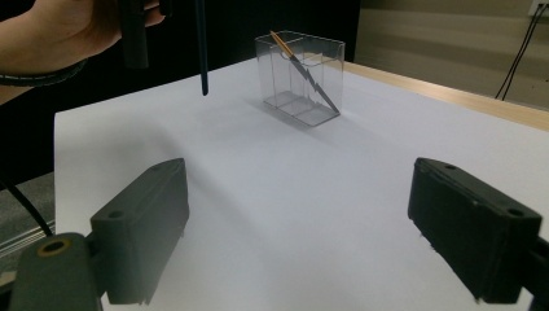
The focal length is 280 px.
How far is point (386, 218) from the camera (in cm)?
24.5
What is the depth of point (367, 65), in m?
1.666
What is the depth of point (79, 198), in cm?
30.8
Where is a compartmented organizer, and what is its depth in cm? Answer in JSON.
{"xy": [298, 78], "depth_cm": 36.3}
